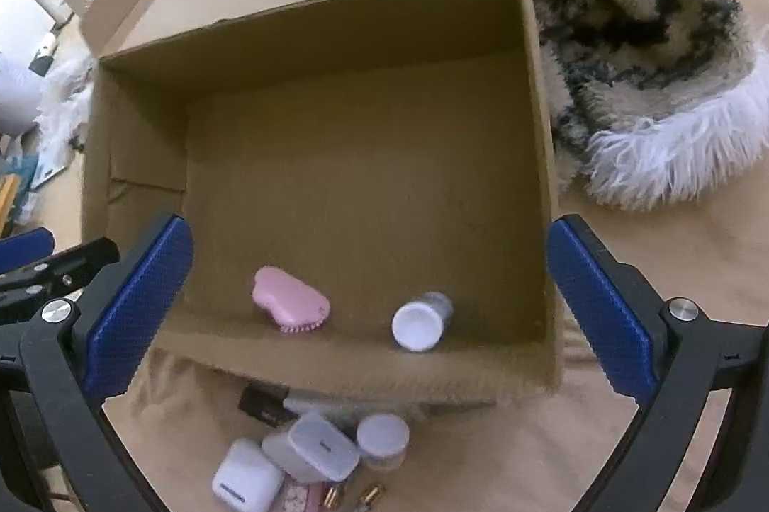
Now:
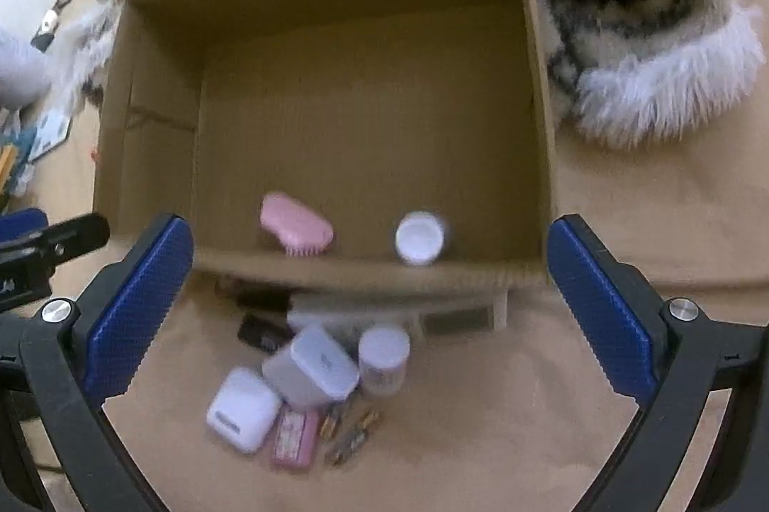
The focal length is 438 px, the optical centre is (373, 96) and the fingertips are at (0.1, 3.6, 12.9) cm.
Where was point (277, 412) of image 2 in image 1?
[280, 485]
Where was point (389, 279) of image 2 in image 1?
[388, 367]
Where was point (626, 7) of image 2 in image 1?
[640, 50]
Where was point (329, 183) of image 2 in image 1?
[323, 256]
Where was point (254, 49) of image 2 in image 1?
[240, 106]
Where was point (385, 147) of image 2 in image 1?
[381, 219]
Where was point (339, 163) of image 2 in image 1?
[333, 235]
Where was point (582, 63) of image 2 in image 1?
[594, 122]
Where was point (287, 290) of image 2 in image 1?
[282, 387]
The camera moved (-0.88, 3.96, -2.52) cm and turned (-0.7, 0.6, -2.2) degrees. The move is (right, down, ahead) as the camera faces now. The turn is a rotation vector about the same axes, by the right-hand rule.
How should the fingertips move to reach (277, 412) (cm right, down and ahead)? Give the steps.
In image 1: (280, 485)
Lens distortion: too large to triangulate
Depth ≈ 21.0 cm
Right of the camera ≈ -5.8 cm
Down from the camera ≈ 19.2 cm
Offset = (right, down, depth) − fingertips = (-5.8, 19.2, 21.0) − (0.1, 3.6, 12.9) = (-5.9, 15.6, 8.1) cm
Between the fingers? no
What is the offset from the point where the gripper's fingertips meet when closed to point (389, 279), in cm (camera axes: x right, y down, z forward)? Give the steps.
In image 1: (388, 367)
Lens distortion: too large to triangulate
Depth ≈ 19.5 cm
Right of the camera ≈ 0.8 cm
Down from the camera ≈ 8.7 cm
Offset = (right, down, depth) − fingertips = (0.8, 8.7, 19.5) − (0.1, 3.6, 12.9) = (0.7, 5.1, 6.6) cm
Between the fingers? no
